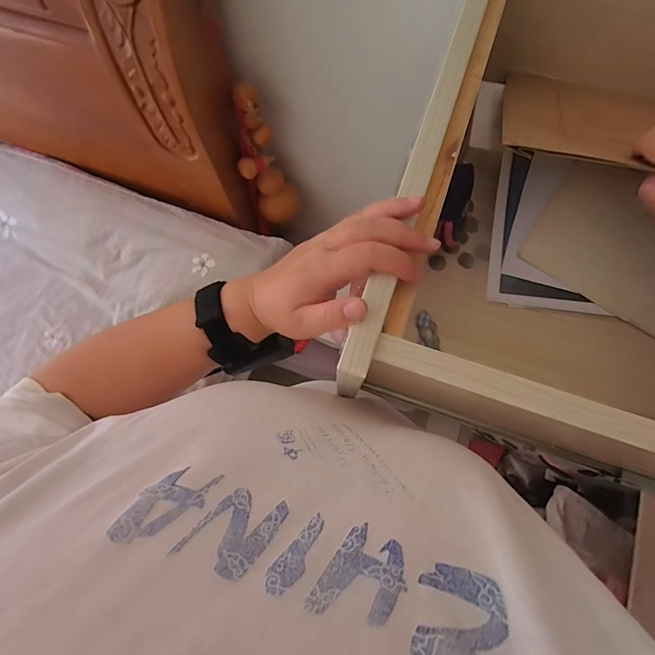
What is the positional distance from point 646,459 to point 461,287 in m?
0.218

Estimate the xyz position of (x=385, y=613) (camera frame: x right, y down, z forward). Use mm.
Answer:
(24, 118, 155)

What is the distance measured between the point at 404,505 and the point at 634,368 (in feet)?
1.091

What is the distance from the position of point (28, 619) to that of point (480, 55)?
1.497ft

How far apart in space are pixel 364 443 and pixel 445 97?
269 millimetres

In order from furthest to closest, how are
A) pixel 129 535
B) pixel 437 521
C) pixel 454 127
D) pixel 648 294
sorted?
1. pixel 648 294
2. pixel 454 127
3. pixel 437 521
4. pixel 129 535

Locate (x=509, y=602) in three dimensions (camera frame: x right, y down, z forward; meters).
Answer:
(0.078, 0.119, 0.162)

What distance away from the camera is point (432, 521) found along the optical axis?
19.5 centimetres

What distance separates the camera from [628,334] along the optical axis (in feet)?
1.269

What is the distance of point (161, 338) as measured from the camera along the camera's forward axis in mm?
314

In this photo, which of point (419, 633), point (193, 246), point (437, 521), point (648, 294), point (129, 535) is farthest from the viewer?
point (193, 246)

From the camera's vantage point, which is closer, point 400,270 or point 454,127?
point 400,270

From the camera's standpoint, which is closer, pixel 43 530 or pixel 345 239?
pixel 43 530

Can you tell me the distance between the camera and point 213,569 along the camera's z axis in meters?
0.165

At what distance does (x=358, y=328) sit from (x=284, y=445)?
87 millimetres

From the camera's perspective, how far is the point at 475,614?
16.0 centimetres

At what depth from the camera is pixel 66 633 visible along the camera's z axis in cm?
13.8

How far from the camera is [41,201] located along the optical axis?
0.863 metres

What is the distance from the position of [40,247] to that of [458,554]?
106.1cm

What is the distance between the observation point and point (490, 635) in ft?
0.503

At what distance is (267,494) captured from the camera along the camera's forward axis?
0.201m

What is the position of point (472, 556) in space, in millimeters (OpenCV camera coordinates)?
(69, 110, 180)
